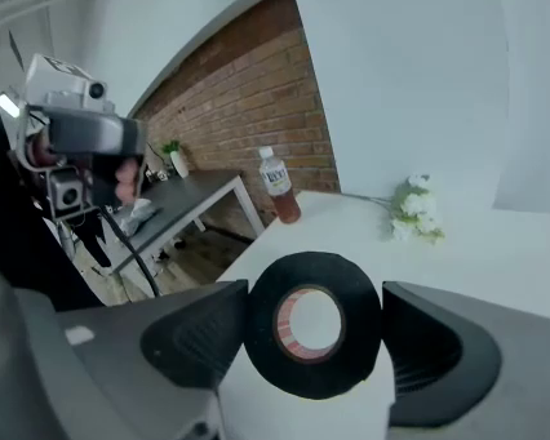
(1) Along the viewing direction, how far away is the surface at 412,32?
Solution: 18.2 cm
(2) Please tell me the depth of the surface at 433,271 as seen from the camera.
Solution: 27.4 cm
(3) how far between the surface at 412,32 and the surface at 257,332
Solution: 44.3 cm
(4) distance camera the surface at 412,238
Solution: 34.2 cm
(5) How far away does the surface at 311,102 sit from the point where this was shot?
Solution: 58.9 cm
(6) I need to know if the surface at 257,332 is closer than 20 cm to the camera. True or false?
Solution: true
